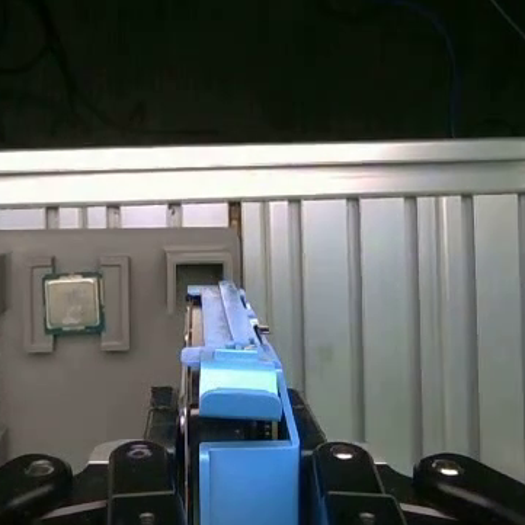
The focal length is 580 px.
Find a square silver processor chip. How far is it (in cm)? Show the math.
Location: (71, 295)
Endpoints: (72, 275), (74, 332)
Apparent size = sqrt((74 - 72)**2 + (332 - 275)**2) = 57 px
Actual size ~ 3.5 cm
Distance from the camera = focal length * actual size / apparent size = 580 * 3.5 / 57 = 35.6 cm
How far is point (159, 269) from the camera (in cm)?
36.7
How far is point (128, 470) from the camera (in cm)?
10.0
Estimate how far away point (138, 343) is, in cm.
36.6
